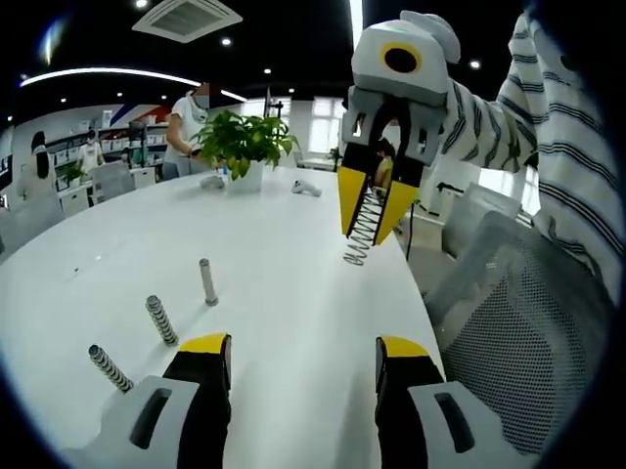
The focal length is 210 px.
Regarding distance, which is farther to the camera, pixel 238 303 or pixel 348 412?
pixel 238 303

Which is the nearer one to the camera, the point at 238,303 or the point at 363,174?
the point at 363,174

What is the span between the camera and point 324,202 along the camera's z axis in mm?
715

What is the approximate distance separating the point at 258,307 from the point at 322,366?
0.343 feet

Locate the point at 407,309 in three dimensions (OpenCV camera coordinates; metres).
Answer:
(0.135, 0.089, 0.248)

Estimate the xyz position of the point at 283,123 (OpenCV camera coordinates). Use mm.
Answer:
(-91, -444, 672)

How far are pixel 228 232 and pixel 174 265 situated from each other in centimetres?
15.5

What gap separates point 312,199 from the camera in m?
0.747

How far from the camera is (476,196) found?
0.957m

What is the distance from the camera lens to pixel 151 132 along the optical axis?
3.643m

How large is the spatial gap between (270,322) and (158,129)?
6133 mm

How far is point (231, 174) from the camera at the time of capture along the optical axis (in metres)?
0.675

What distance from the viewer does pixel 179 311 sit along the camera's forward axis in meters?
0.203

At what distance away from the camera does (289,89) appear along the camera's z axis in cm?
441.6

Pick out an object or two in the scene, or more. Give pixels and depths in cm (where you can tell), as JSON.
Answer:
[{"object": "potted plant", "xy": [243, 142], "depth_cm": 64.2}, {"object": "mesh chair", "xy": [509, 323]}]

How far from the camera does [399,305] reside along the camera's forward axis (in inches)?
10.02

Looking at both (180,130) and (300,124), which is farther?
(300,124)

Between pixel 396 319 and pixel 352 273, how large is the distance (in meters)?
0.111
